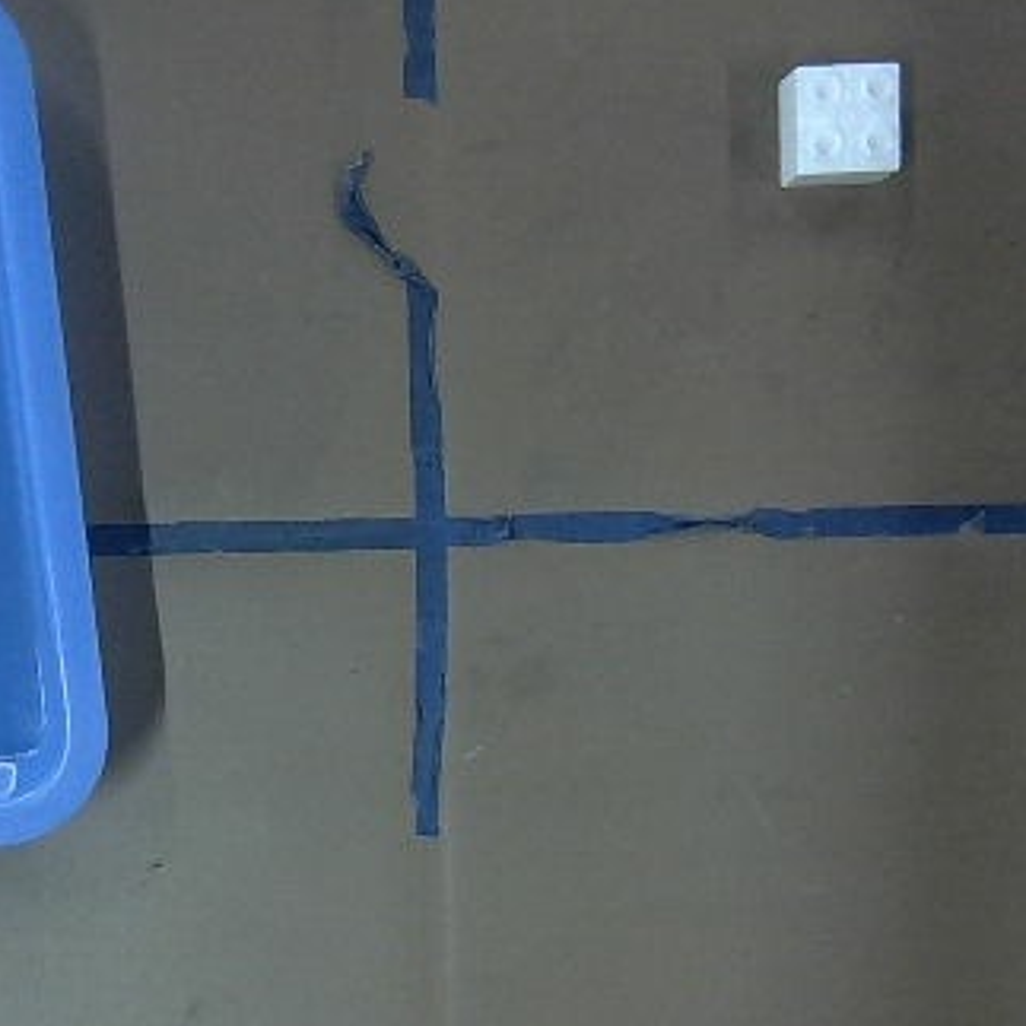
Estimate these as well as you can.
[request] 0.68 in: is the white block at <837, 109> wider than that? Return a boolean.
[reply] True
